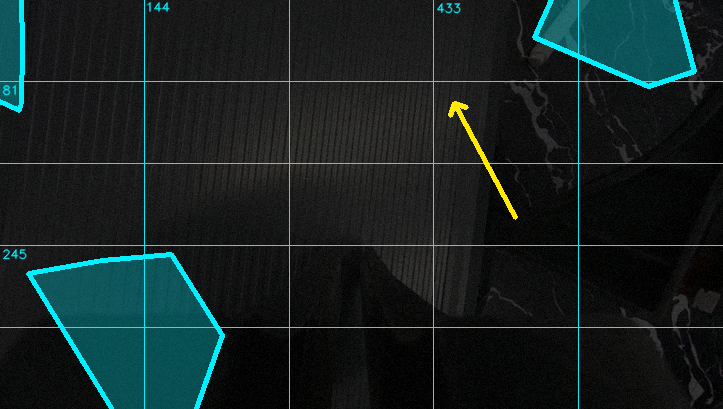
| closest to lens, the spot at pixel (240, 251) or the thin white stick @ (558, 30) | The spot at pixel (240, 251). |
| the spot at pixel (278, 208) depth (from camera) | 14.4 cm. |
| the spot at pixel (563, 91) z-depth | 28.0 cm. |
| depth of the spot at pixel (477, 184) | 15.9 cm. |
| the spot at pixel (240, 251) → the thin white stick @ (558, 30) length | 27.8 cm. |
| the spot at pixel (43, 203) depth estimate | 12.8 cm. |
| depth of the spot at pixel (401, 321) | 7.2 cm. |
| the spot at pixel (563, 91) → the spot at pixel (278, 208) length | 25.0 cm. |
